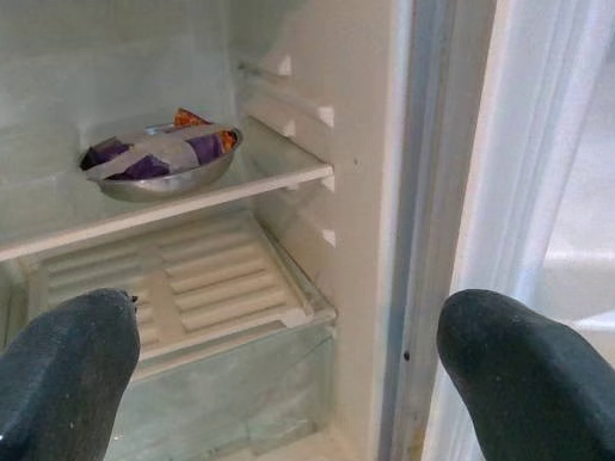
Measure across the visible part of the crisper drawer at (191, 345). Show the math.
Actual size ≈ 32.7 cm
Edge pixels: (156, 232), (225, 455)
Size in the image = sqrt((225 - 156)^2 + (455 - 232)^2) = 233 px
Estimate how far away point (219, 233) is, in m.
0.699
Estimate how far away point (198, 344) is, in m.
0.537
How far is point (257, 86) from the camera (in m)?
0.577
